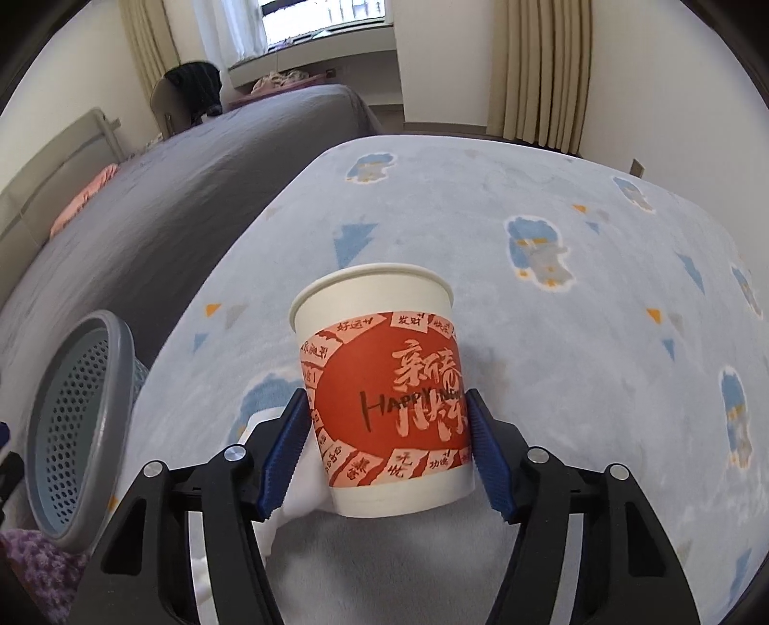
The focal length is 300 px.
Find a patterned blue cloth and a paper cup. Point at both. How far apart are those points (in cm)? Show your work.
Patterned blue cloth: at (610, 313), depth ≈ 16.0 cm
Paper cup: at (375, 328), depth ≈ 9.3 cm
Difference in the image plane ≈ 15.7 cm
Depth difference = 16.0 − 9.3 = 6.7 cm
Total distance = √(difference in the image plane² + depth difference²) = √(15.7² + 6.7²) = 17.1 cm
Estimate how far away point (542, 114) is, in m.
1.08
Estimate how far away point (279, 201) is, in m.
0.28
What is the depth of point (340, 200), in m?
0.27
